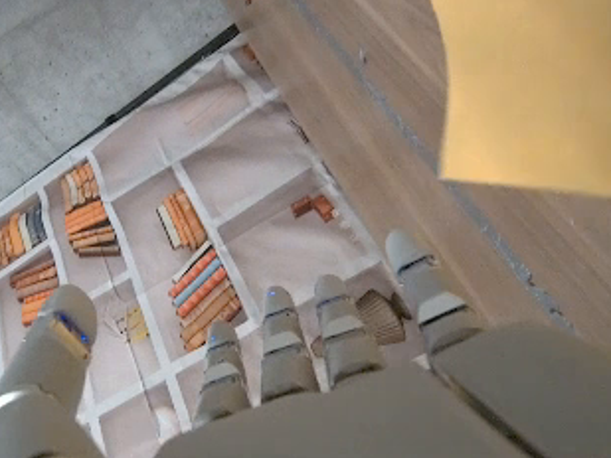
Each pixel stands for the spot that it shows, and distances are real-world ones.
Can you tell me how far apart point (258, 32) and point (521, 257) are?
0.593 m

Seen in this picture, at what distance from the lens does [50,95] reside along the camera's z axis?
3.207ft

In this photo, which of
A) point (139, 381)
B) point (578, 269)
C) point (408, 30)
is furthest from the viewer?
point (139, 381)

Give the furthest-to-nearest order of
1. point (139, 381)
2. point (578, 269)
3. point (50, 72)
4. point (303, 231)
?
point (50, 72) → point (303, 231) → point (139, 381) → point (578, 269)

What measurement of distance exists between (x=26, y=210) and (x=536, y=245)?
926 mm

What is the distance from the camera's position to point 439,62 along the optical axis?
1.181 ft

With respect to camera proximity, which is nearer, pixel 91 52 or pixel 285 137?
pixel 285 137

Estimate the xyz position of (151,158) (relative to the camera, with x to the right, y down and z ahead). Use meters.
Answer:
(-0.316, -0.134, 0.868)

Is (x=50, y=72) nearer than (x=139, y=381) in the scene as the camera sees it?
No

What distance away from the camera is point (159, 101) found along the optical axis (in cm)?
94.5

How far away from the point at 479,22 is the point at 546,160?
8.2cm

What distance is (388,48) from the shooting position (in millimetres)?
419

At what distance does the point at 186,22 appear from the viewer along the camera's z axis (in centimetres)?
105.4

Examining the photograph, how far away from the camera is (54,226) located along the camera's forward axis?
831mm

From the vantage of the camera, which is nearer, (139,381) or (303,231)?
(139,381)

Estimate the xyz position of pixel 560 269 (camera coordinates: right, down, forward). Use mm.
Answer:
(156, 27, 339)

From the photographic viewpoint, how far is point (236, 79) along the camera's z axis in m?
0.923

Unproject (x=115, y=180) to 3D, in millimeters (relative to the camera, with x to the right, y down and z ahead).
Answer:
(-392, -96, 858)

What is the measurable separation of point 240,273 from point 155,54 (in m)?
0.635

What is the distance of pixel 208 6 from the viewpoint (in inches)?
41.80

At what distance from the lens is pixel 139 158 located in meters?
0.877

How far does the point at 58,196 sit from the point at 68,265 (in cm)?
17.8
